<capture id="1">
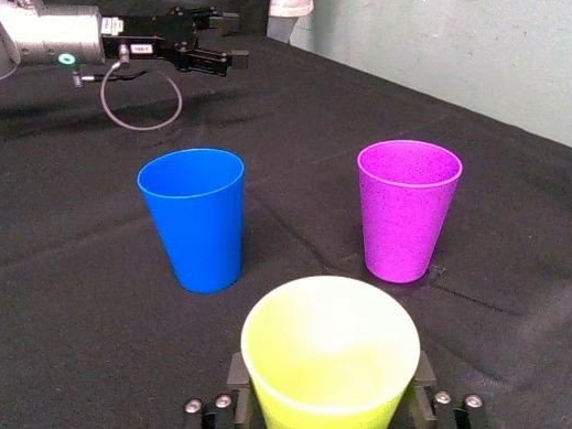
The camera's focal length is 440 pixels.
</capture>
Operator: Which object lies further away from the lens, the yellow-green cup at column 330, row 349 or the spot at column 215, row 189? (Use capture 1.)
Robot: The spot at column 215, row 189
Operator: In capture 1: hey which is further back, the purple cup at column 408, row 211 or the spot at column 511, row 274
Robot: The spot at column 511, row 274
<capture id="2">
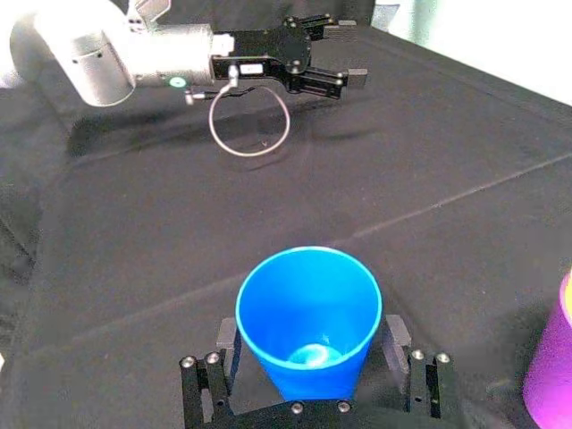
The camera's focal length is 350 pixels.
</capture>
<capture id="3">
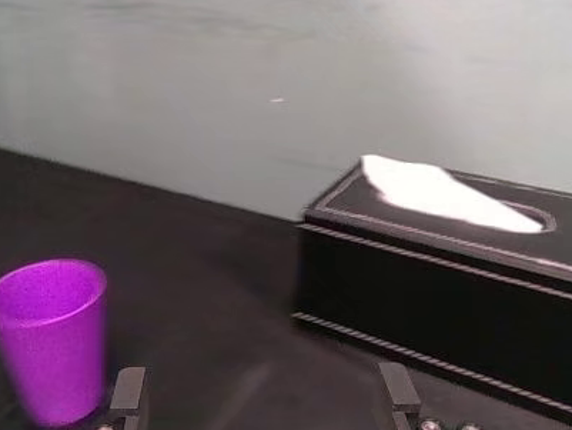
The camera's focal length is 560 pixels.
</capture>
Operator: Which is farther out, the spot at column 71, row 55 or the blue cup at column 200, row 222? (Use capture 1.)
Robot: The spot at column 71, row 55
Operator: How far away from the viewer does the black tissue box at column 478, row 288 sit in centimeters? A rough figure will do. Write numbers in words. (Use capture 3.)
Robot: Thirty-four centimetres
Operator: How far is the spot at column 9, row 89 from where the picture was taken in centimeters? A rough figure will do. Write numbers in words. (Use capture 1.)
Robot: Sixty-eight centimetres
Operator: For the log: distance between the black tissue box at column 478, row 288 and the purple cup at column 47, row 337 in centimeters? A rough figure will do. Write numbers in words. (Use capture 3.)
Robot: Twenty-four centimetres
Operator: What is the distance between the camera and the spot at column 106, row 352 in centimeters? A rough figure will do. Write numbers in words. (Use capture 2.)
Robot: Twenty-four centimetres
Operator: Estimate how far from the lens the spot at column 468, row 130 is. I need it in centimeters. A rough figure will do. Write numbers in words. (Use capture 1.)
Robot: Fifty-one centimetres
